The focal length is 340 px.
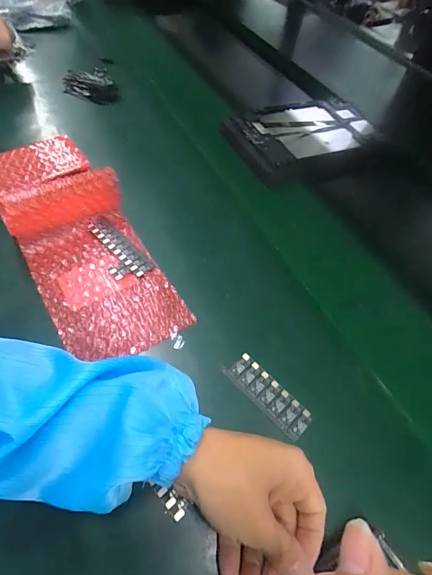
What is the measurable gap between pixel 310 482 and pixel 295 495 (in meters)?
0.014

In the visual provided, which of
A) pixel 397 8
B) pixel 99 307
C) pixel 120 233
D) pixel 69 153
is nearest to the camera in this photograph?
pixel 99 307

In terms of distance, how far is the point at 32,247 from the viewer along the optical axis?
0.373 meters

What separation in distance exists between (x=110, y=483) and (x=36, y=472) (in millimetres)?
57

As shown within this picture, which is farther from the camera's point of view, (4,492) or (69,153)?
(69,153)

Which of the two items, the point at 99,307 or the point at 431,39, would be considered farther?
the point at 431,39

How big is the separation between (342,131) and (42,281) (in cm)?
50.4

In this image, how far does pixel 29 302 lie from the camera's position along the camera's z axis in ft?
1.131

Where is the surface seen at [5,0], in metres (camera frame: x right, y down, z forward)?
(-0.429, -0.584, 0.698)

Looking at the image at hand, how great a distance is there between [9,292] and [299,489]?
32.1 cm

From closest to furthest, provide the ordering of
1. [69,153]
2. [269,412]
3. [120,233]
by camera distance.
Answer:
[269,412] < [120,233] < [69,153]

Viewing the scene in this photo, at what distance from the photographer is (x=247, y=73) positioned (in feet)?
3.018

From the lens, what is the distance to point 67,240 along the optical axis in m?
0.386

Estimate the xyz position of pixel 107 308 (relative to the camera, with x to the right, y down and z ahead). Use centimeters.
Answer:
(-11.0, 2.2, 34.6)

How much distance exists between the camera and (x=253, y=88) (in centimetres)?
96.8

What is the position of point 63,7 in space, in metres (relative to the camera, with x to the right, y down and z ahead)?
(-0.329, -0.606, 0.742)

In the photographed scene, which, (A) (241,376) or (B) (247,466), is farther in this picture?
(A) (241,376)

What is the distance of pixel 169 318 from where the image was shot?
34.4cm

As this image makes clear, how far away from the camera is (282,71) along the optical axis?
33.64 inches

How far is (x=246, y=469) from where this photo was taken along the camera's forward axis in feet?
0.682

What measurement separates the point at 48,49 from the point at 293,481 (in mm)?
992

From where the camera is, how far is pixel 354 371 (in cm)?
60.8

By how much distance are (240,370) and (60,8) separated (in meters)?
0.887
